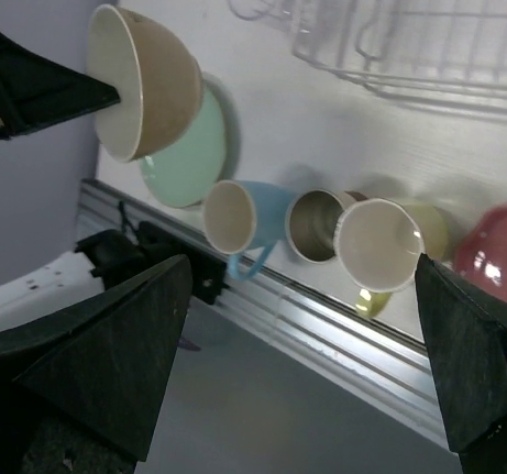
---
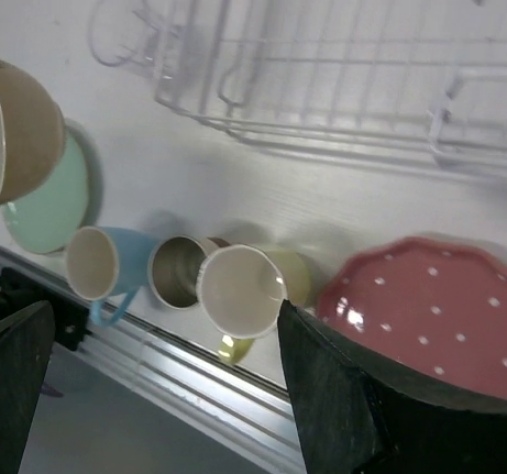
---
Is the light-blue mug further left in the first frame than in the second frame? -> No.
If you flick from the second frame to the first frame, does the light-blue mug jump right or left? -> Right.
